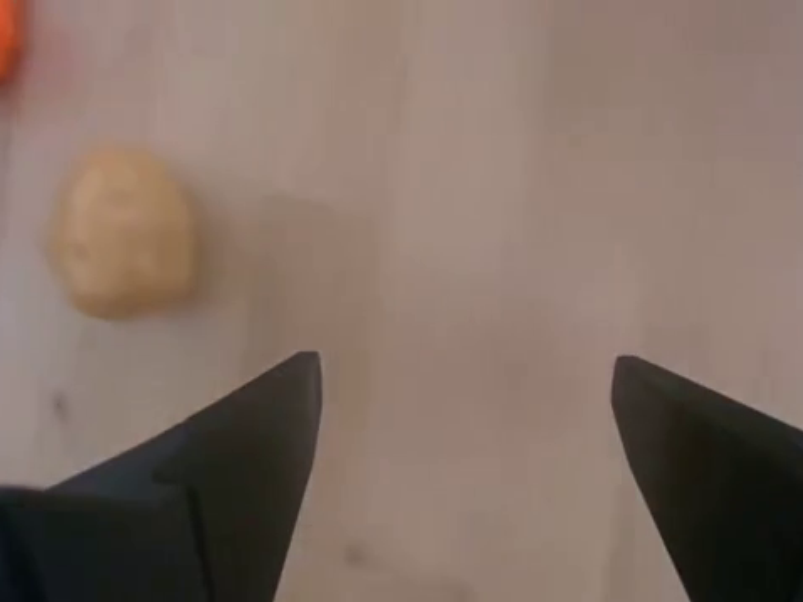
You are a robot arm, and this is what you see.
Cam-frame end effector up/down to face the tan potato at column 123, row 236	up
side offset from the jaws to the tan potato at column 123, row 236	4.0 inches to the left
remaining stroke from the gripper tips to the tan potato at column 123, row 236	2.6 inches
